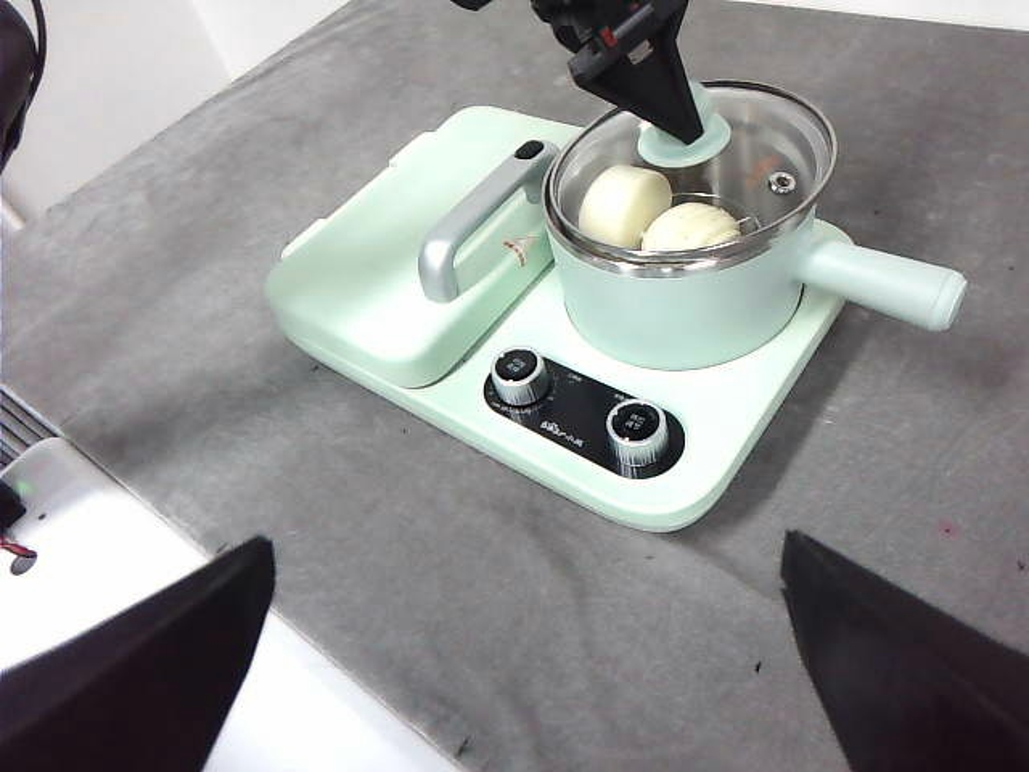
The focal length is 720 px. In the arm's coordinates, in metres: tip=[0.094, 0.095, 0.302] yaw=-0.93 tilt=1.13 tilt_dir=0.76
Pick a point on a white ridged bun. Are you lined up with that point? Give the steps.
White ridged bun: pixel (692, 227)
Where the gripper would land if lowered vertically: below the picture
Offset right in the picture ≈ 0.058 m
Offset up in the picture ≈ 0.290 m
Picture right, in the arm's axes = (cos(yaw), sin(yaw)) = (cos(-0.93), sin(-0.93)) = (0.598, -0.802)
Picture up, in the arm's axes = (-sin(yaw), cos(yaw)) = (0.802, 0.598)
Move = offset right · picture right + offset up · picture up = 0.058 · (0.598, -0.802) + 0.290 · (0.802, 0.598) = (0.267, 0.127) m
Goal = tip + move = (0.094, 0.095) + (0.267, 0.127) = (0.361, 0.222) m
Distance to move = √(0.267² + 0.127²) = 0.296 m
Lined up (within 0.02 m)? 0.296 ≥ 0.02, so no
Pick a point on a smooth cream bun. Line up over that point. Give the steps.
Smooth cream bun: pixel (624, 203)
Where the gripper would land if lowered vertically: below the picture
Offset right in the picture ≈ 0.022 m
Offset up in the picture ≈ 0.317 m
Picture right, in the arm's axes = (cos(yaw), sin(yaw)) = (cos(-0.93), sin(-0.93)) = (0.598, -0.802)
Picture up, in the arm's axes = (-sin(yaw), cos(yaw)) = (0.802, 0.598)
Move = offset right · picture right + offset up · picture up = 0.022 · (0.598, -0.802) + 0.317 · (0.802, 0.598) = (0.267, 0.172) m
Goal = tip + move = (0.094, 0.095) + (0.267, 0.172) = (0.361, 0.267) m
Distance to move = √(0.267² + 0.172²) = 0.318 m
Lined up already (within 0.02 m)? 0.318 ≥ 0.02, so no
